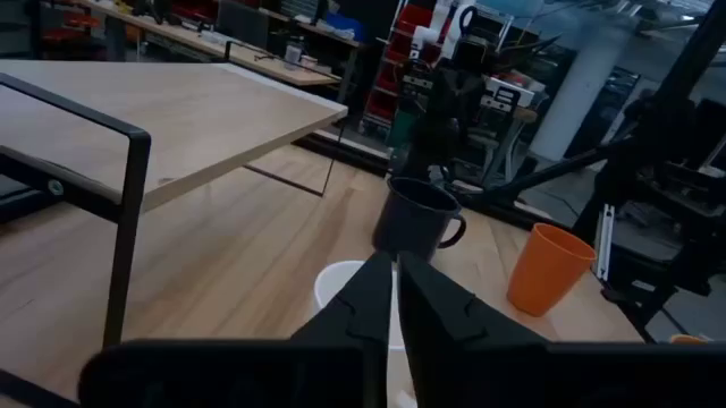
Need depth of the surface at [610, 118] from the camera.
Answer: 3.633 m
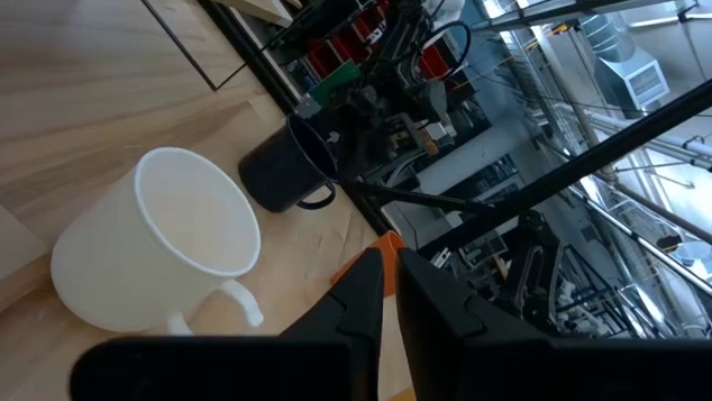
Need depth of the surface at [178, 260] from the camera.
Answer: 0.183 m
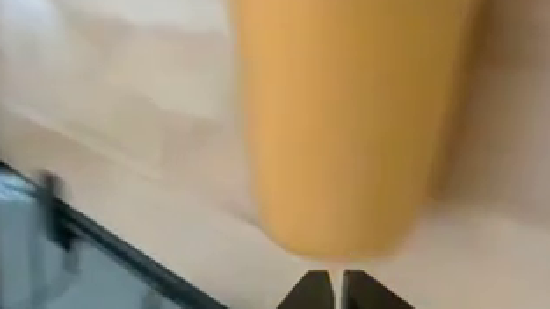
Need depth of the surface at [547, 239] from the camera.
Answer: 0.186 m
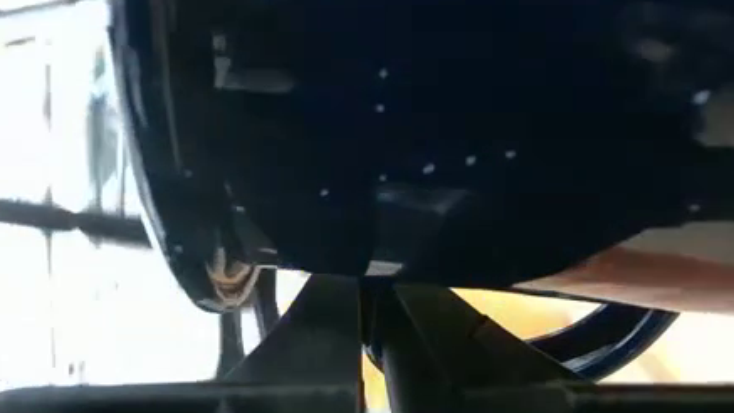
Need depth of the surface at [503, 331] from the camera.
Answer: 0.073 m
